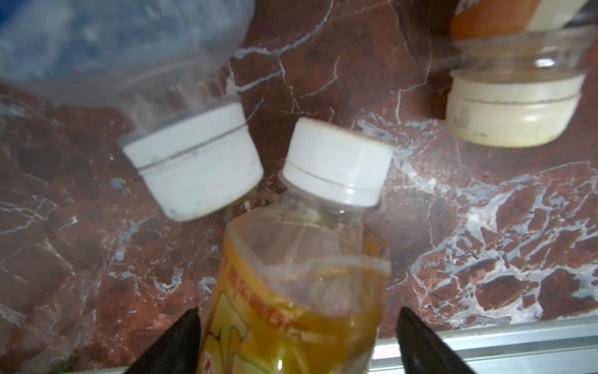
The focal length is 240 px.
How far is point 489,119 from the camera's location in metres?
0.072

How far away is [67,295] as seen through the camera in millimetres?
124

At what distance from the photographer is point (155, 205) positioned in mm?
108

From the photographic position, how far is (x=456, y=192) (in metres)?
0.108

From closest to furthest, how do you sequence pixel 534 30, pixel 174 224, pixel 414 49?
pixel 534 30 < pixel 414 49 < pixel 174 224

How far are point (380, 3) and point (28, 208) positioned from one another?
16.7 centimetres

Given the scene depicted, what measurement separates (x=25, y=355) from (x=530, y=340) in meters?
0.288

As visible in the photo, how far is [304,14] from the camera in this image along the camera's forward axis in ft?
0.279

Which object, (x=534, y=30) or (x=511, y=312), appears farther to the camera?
(x=511, y=312)

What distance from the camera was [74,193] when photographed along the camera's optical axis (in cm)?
10.6

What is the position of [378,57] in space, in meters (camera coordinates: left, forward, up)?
(-0.030, 0.090, 0.045)

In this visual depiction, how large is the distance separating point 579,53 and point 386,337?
136 mm

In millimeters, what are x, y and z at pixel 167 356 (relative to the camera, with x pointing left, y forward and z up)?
(39, 71, -47)

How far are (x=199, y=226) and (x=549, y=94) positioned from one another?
0.129 metres

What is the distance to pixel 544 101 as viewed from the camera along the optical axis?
65 mm

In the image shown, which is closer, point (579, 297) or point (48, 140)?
point (48, 140)

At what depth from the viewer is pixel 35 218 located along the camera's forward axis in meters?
0.109

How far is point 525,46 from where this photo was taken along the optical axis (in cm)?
6.2

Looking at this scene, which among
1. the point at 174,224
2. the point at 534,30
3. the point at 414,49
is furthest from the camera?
the point at 174,224

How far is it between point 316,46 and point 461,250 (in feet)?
0.362

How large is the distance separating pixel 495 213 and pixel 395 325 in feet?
0.242

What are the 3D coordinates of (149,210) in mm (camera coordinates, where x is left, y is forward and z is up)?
(68, 109, -10)

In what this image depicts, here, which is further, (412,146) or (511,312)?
(511,312)
